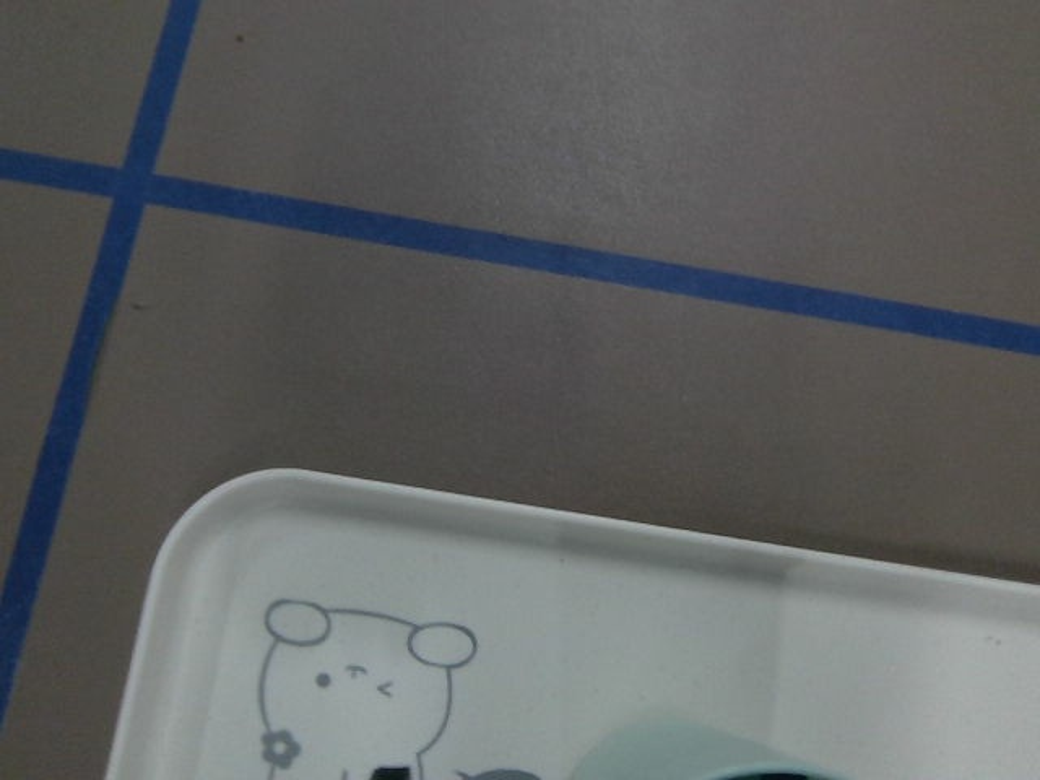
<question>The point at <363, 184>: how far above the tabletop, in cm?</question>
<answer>0.0 centimeters</answer>
